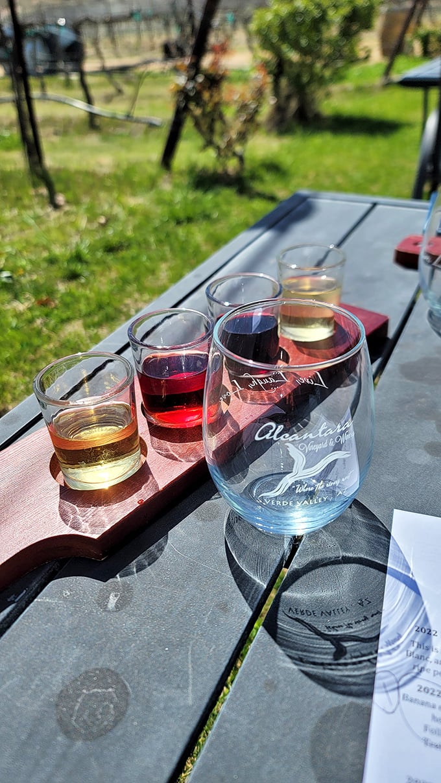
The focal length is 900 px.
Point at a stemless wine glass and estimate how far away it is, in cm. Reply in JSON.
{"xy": [287, 417], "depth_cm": 45.6}
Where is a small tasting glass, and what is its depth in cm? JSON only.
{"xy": [91, 417], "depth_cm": 53.7}
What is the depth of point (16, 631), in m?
0.463
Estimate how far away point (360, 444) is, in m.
0.467
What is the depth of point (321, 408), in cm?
45.5
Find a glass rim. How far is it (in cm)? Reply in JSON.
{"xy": [290, 365], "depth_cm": 42.3}
